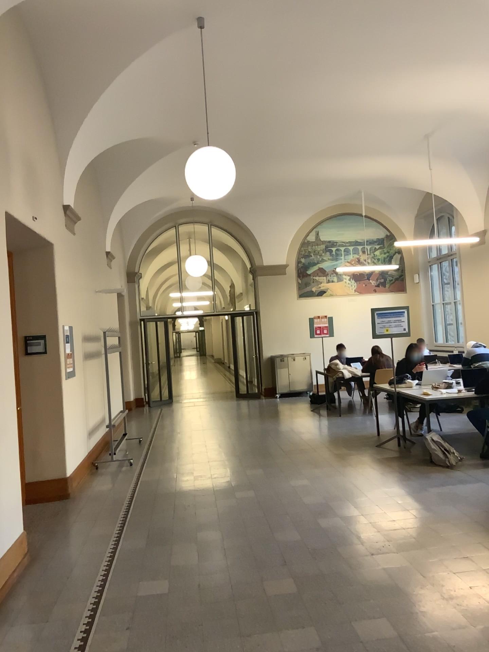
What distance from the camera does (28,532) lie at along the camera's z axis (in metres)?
4.47

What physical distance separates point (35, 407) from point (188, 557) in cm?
201

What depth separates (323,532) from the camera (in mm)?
4164

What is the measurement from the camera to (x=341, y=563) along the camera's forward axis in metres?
3.61

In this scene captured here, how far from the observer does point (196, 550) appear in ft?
13.1

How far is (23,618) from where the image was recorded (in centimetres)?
316

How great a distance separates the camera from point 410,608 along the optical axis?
3006mm

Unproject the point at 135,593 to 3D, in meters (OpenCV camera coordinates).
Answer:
(-0.68, 1.71, 3.38)

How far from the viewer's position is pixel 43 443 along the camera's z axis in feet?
16.4

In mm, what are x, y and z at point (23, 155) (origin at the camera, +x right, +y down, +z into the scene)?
(-1864, -1382, 4586)

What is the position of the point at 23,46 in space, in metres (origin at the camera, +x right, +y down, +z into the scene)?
(-1.99, -2.46, 4.89)

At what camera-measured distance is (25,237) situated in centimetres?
478

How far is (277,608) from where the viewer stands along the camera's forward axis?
3094 millimetres

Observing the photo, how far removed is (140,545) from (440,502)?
8.40 feet

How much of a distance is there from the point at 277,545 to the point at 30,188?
11.8ft
